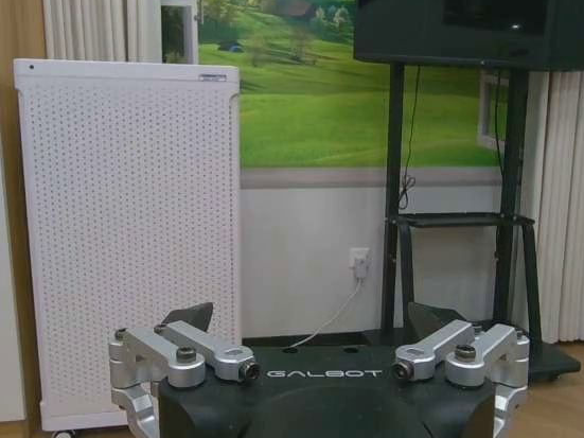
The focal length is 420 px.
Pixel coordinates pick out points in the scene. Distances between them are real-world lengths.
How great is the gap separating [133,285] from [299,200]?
0.786 meters

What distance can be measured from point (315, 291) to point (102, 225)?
962 mm

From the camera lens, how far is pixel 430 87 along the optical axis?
1727mm

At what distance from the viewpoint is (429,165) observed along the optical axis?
1.782 meters

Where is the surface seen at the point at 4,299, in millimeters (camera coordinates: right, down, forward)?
(-793, 222, 1139)

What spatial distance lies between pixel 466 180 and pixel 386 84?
0.551 m

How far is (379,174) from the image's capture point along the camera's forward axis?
5.764 feet

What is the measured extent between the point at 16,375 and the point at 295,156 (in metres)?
1.180

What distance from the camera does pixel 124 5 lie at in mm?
1395

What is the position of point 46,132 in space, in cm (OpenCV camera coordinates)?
(-63.4, -22.4, 106.1)

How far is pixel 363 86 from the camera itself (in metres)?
1.688

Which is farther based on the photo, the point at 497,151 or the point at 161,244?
the point at 497,151

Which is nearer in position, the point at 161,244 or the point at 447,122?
the point at 161,244

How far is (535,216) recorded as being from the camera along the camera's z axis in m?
1.739

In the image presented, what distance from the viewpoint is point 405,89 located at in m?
1.714

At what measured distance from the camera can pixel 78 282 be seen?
3.707ft

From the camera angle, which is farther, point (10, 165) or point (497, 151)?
point (497, 151)
